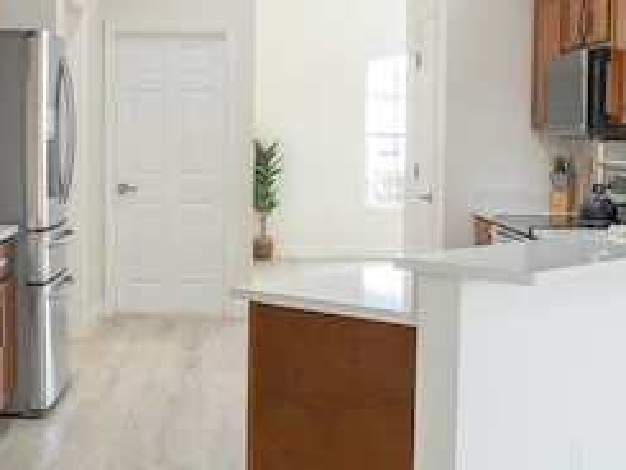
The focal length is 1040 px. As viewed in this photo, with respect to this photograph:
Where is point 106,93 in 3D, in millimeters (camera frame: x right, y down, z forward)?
(-1454, -994, 7242)

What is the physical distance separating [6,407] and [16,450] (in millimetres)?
511

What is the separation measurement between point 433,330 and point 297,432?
0.54 metres

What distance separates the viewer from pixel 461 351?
8.01 ft

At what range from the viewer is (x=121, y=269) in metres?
7.48

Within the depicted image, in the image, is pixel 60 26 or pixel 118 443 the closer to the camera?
pixel 118 443

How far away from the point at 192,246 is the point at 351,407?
193 inches

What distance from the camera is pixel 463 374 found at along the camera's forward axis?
2457mm

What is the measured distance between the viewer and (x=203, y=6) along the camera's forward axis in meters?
7.27

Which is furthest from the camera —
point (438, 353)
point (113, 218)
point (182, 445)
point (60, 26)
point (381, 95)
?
point (381, 95)

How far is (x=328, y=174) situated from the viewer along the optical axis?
10988 mm

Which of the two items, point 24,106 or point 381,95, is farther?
point 381,95

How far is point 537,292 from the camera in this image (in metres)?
2.70

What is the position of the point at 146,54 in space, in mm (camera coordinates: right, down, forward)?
(-1184, -1280, 7352)

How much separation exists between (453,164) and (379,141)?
4869 millimetres

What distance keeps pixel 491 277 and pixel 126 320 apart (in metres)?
5.26

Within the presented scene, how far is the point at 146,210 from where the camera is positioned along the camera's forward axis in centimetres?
745

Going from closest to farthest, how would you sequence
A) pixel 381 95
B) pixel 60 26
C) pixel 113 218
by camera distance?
pixel 60 26 < pixel 113 218 < pixel 381 95

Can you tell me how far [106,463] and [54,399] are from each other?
901 mm

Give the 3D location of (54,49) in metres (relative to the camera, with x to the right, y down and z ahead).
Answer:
(-1.20, -0.86, 4.78)

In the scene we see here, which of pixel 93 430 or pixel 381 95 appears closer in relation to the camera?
pixel 93 430

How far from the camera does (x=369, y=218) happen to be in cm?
1108

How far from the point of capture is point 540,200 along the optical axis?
6.30 metres
